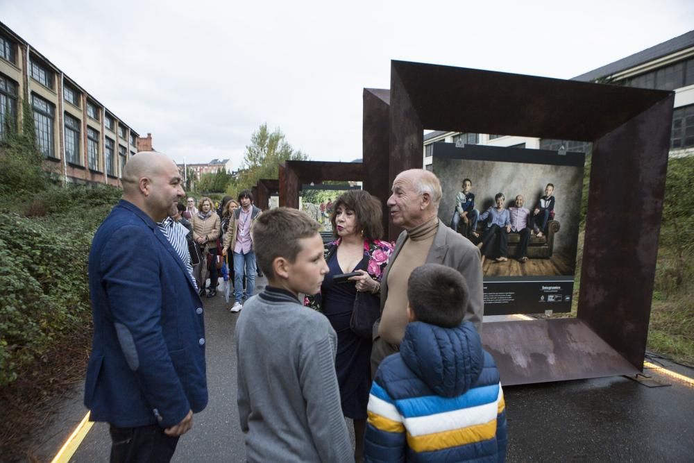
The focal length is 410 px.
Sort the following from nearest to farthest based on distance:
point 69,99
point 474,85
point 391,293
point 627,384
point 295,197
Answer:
point 391,293 → point 474,85 → point 627,384 → point 295,197 → point 69,99

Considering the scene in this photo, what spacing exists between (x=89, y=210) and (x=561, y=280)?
1500cm

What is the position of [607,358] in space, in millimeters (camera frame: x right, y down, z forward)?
(2679, 1306, 4168)

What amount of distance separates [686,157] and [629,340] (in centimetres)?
949

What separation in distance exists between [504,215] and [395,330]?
2567mm

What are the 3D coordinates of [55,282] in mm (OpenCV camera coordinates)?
(-3565, 620, 4965)

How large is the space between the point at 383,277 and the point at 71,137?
37731 mm

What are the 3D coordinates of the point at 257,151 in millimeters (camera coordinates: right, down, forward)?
(-7592, -6742, 34250)

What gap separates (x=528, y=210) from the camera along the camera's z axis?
14.0 ft

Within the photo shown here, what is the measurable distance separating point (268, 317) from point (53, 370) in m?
3.90

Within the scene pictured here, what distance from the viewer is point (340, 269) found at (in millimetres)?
2658

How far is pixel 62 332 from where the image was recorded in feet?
15.2

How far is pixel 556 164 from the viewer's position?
4277 millimetres

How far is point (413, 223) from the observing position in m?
2.31

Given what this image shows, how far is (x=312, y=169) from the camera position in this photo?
910cm

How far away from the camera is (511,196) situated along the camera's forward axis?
4.20m

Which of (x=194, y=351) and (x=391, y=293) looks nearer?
(x=194, y=351)

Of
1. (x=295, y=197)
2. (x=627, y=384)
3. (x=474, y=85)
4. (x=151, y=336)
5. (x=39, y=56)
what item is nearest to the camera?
(x=151, y=336)

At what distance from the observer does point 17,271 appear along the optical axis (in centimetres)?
396

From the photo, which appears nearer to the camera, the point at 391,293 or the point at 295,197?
the point at 391,293

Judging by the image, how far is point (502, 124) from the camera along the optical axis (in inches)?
148

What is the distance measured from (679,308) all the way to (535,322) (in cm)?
399

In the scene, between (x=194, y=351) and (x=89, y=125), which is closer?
(x=194, y=351)
